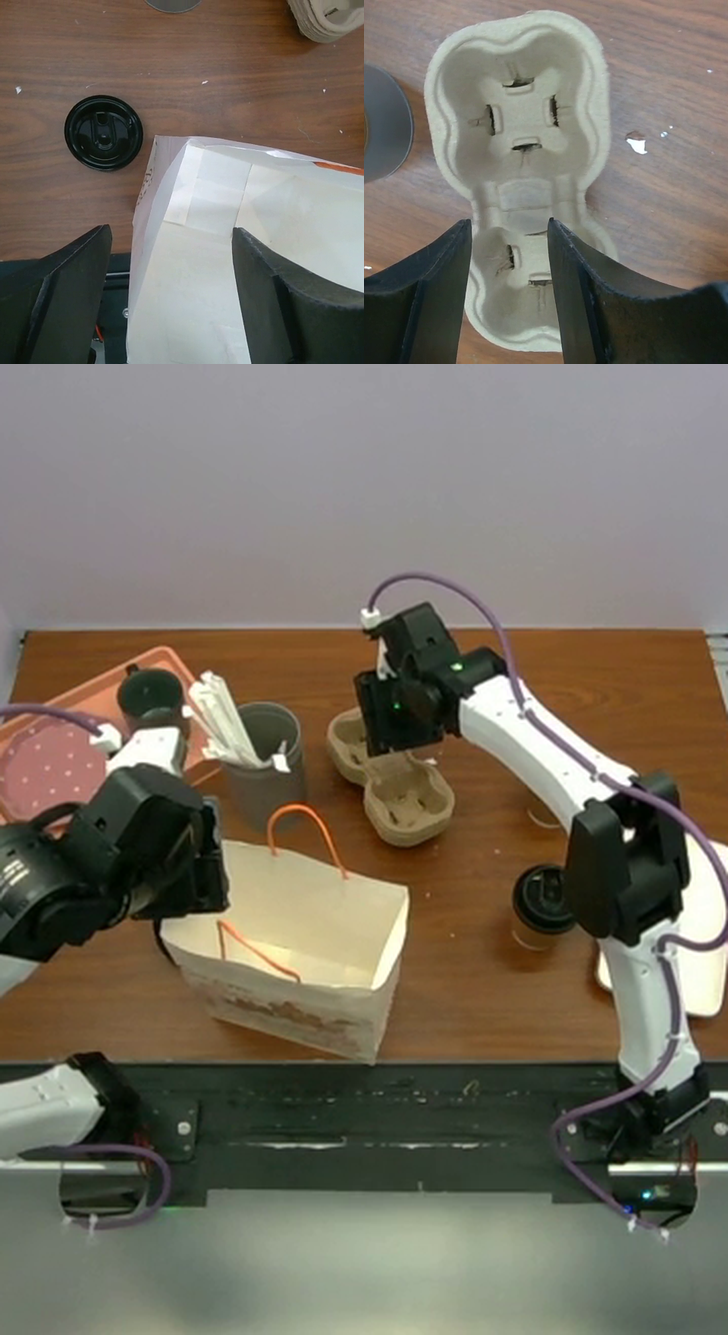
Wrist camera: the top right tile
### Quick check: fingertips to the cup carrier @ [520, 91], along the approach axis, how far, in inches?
About 3.9 in along the axis.

